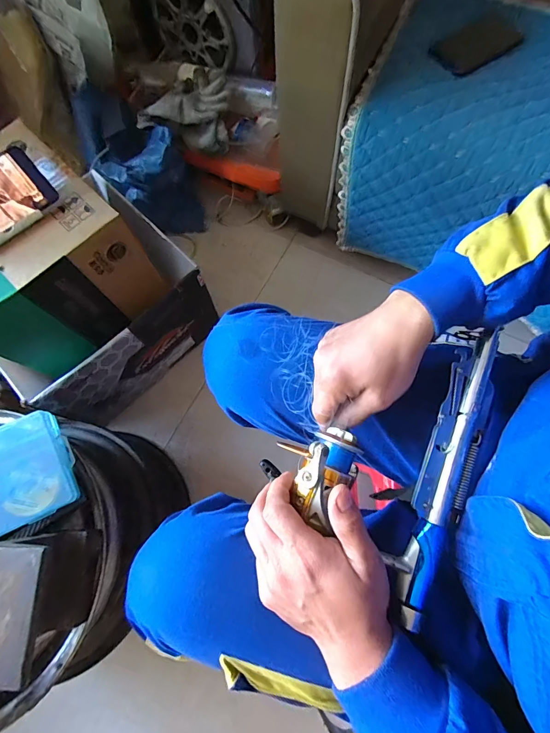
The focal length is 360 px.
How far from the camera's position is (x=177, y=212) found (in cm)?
97.3

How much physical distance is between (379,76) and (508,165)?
251 millimetres

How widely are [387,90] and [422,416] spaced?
53.2 centimetres

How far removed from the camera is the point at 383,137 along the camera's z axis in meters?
0.589

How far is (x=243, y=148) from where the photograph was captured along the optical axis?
82.9 centimetres

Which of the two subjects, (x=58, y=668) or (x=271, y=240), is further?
(x=271, y=240)

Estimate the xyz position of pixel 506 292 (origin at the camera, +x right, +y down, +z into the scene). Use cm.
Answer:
(17.8, -5.7, 27.8)

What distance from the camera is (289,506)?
0.879ft

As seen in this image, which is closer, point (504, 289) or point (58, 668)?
point (504, 289)

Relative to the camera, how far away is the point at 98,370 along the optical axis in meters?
0.653

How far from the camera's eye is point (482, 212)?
0.609m

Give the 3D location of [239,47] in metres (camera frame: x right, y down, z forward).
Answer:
(-0.080, -0.715, 0.806)

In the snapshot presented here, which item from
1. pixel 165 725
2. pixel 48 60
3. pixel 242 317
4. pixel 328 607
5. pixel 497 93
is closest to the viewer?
pixel 328 607

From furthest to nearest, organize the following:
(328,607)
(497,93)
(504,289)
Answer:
1. (497,93)
2. (504,289)
3. (328,607)

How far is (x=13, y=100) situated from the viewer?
786mm

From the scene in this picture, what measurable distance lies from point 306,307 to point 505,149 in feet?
1.763

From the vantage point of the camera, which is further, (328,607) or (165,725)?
(165,725)

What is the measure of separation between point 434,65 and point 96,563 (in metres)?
0.881

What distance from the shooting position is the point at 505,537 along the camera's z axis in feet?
0.747

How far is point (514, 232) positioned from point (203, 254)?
2.683 feet

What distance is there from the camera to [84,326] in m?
0.623

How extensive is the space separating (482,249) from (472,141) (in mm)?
396

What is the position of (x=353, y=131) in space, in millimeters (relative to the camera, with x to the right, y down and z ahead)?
(130, -392, 602)
